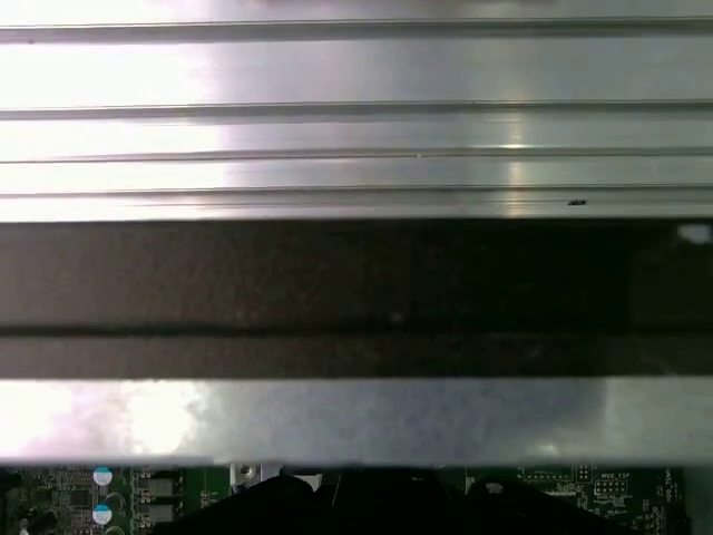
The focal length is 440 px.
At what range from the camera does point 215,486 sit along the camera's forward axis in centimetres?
18.0

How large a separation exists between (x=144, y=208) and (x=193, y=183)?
0.028 meters

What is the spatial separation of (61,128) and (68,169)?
20mm

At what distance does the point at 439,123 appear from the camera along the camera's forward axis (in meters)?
0.213

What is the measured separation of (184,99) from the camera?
8.34 inches

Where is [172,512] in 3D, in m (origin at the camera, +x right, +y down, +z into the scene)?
(-0.073, 0.096, 0.174)

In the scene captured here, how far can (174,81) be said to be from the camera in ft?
0.692

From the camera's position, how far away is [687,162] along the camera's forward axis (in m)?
0.214

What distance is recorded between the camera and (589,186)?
0.213 metres

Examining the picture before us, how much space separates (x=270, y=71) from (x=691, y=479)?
0.256 meters

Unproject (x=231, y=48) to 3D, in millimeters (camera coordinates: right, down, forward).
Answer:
(-59, -107, 210)

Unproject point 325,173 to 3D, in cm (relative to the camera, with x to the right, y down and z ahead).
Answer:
(-1.4, -4.8, 21.6)

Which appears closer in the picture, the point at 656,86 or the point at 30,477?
the point at 30,477

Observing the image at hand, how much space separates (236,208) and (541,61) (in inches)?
6.45

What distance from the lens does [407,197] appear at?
21.6cm

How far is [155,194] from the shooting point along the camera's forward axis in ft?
0.715

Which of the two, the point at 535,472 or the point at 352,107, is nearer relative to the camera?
the point at 535,472

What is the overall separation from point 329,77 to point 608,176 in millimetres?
144

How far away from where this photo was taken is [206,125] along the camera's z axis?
0.214m

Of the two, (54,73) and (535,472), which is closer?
(535,472)

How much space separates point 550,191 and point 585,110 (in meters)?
0.042
